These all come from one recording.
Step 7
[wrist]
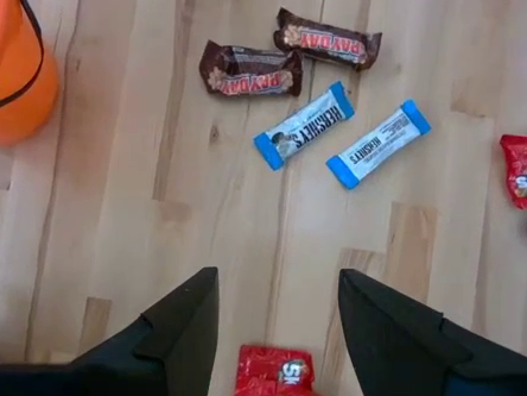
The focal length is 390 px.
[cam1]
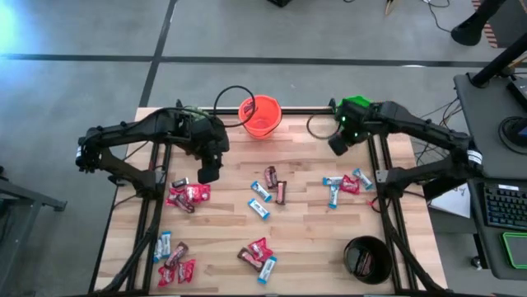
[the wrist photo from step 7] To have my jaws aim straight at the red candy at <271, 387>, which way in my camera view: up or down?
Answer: down
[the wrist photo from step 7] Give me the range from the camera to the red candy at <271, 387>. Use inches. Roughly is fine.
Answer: 13 in
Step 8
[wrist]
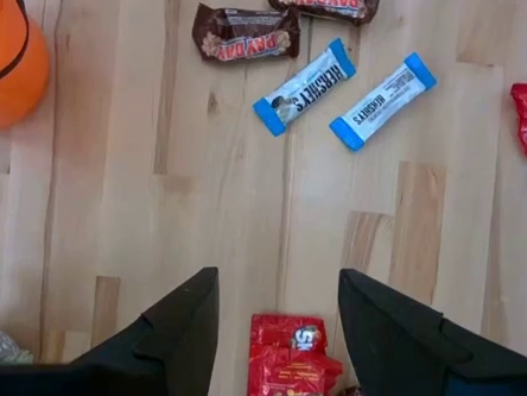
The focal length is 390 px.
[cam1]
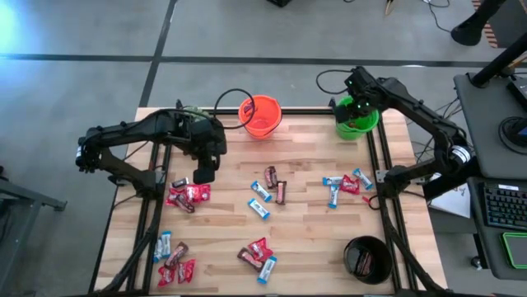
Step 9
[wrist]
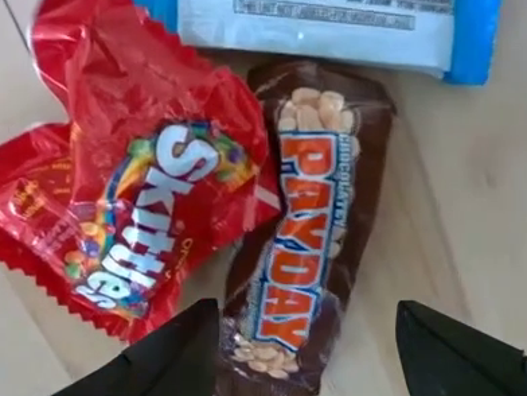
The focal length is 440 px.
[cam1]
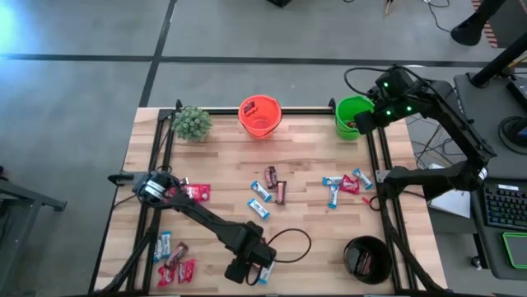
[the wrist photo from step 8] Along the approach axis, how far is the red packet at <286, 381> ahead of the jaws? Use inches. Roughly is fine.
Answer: 6 in
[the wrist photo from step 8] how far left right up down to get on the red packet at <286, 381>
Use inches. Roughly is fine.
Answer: right by 1 in, down by 7 in
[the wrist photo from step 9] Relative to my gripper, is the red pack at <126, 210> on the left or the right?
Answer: left
